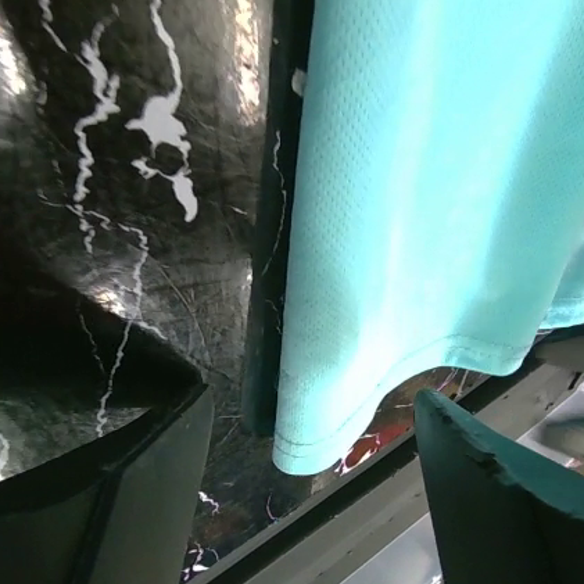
How far apart are the jaw tips and the teal cloth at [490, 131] (millimetres)? Just the number.
91
